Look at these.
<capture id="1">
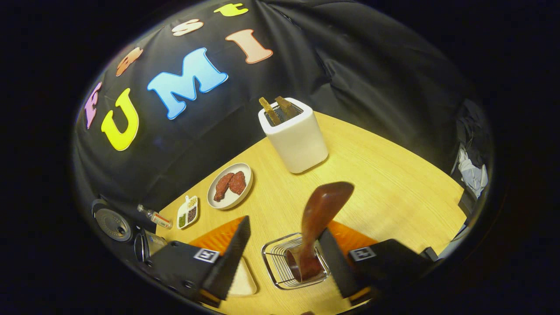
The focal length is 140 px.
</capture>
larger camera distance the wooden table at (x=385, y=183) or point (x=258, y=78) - Point (x=258, y=78)
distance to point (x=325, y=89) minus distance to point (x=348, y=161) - 37.9 centimeters
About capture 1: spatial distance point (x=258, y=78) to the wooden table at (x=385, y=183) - 71.3 centimeters
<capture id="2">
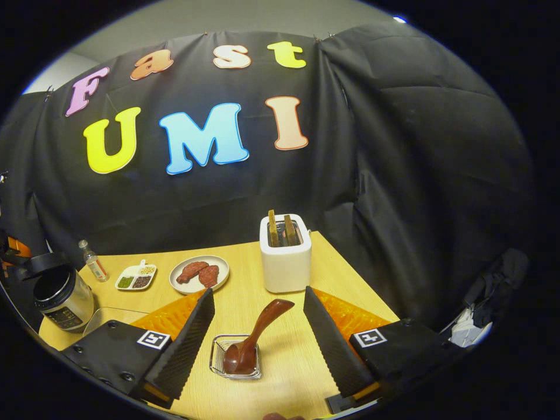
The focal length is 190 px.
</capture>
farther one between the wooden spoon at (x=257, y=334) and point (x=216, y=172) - Point (x=216, y=172)
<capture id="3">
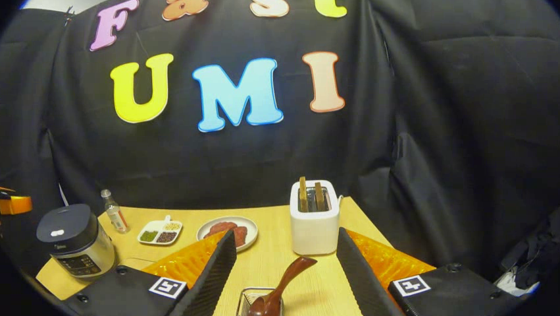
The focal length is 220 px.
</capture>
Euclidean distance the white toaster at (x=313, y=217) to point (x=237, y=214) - 40.7 centimeters
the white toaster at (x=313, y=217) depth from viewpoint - 47.3 centimeters
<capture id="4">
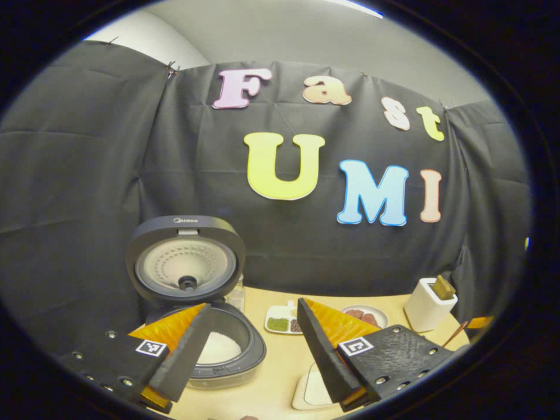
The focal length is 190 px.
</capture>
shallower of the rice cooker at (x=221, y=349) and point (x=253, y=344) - Point (x=253, y=344)
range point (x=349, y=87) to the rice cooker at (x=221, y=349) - 140.2 centimeters
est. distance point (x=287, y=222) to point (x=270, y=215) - 8.0 centimeters
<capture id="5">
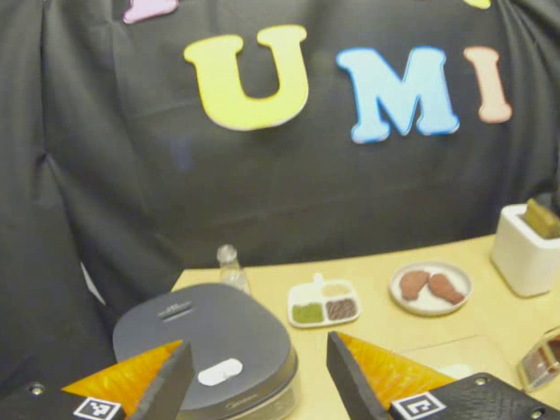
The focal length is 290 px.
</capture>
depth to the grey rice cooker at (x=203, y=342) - 35.9 centimeters
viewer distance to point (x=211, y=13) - 66.8 centimeters
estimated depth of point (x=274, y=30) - 70.3 centimeters
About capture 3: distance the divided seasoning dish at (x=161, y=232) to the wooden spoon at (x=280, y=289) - 55.1 centimeters
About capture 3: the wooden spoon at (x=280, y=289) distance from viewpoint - 29.0 centimeters
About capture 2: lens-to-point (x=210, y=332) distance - 31.2 centimeters
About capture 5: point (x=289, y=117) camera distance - 79.3 centimeters
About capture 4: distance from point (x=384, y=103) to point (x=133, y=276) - 137.8 centimeters
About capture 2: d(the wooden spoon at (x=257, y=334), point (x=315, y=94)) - 108.0 centimeters
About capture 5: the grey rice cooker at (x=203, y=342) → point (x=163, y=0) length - 104.8 centimeters
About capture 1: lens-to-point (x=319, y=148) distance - 31.8 centimeters
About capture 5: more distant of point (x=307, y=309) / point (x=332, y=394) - Point (x=307, y=309)
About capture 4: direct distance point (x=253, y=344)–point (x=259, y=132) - 88.7 centimeters
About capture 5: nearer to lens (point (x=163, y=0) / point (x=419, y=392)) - Point (x=419, y=392)
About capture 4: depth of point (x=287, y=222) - 81.9 centimeters
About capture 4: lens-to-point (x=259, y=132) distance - 80.0 centimeters
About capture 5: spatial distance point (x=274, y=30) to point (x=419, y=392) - 92.6 centimeters
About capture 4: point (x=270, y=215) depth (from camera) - 81.5 centimeters
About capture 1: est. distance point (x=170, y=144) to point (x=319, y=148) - 68.8 centimeters
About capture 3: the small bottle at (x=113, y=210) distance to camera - 57.0 centimeters
